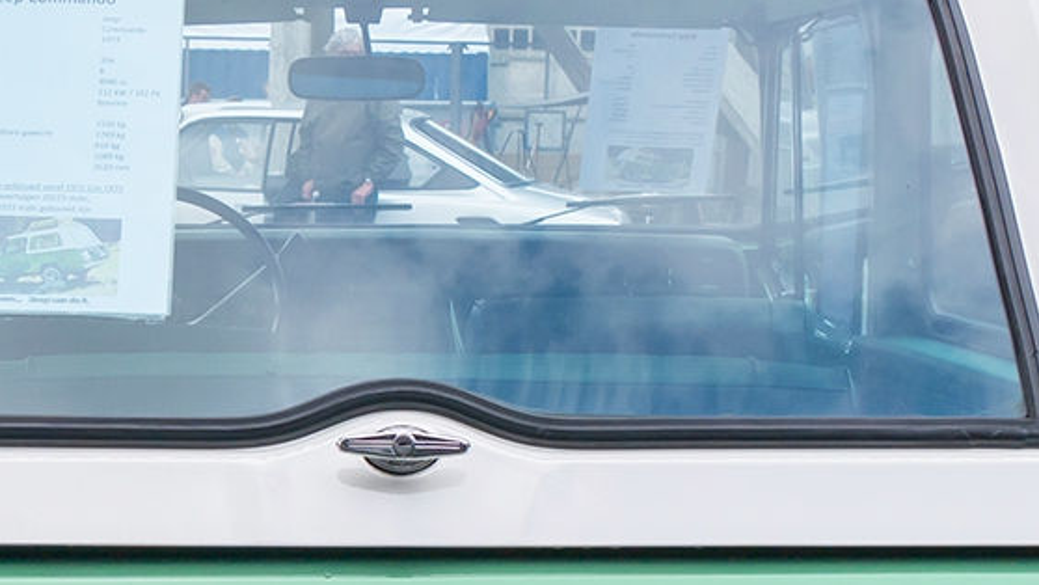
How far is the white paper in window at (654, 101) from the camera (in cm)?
268.2
